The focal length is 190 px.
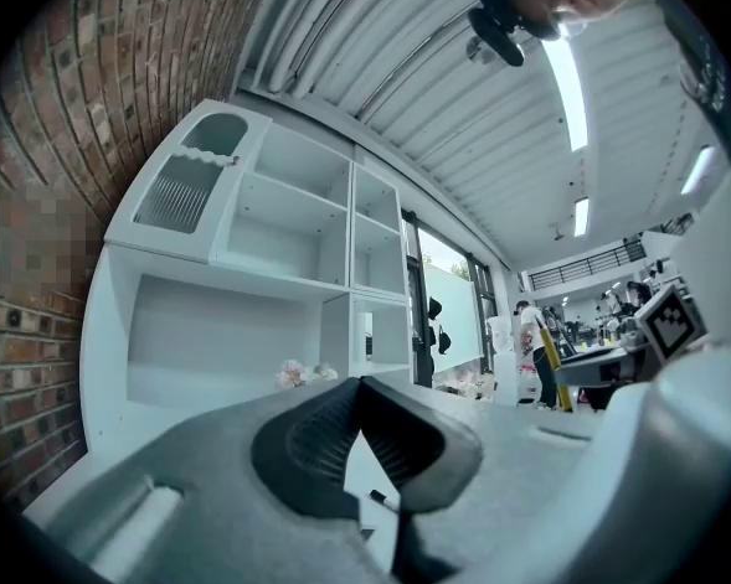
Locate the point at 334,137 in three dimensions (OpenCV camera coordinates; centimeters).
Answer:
(-25.1, -127.9, 126.1)

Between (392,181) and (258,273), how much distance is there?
5.622 ft

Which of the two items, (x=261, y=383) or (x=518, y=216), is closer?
(x=261, y=383)

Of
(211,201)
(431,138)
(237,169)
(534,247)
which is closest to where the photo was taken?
(211,201)

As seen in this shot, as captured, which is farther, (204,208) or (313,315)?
(313,315)

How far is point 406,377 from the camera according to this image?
68.5 centimetres

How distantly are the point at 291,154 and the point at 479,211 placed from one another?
2.806 meters

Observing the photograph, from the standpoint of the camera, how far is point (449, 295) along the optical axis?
7.852ft

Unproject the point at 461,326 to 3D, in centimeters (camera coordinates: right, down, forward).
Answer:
(133.2, 48.9, 244.1)

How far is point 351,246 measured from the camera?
648 millimetres

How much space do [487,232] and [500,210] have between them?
57.7 cm

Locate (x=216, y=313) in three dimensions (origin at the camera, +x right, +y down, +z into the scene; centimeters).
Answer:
(-54.8, 8.1, 58.1)

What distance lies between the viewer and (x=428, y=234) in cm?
241.0

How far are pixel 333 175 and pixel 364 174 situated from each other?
0.154 meters

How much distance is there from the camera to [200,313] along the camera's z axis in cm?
54.4

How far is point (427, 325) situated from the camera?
5.869ft

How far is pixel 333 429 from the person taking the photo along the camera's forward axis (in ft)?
0.265

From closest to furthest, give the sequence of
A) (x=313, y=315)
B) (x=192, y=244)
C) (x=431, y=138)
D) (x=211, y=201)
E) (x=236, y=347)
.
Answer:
(x=192, y=244)
(x=211, y=201)
(x=236, y=347)
(x=313, y=315)
(x=431, y=138)

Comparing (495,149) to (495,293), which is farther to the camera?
(495,293)

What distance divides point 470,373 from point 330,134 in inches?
120.21

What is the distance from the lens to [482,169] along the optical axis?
1.741m

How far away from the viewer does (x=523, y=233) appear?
2.917 meters

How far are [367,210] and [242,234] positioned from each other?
72.2cm
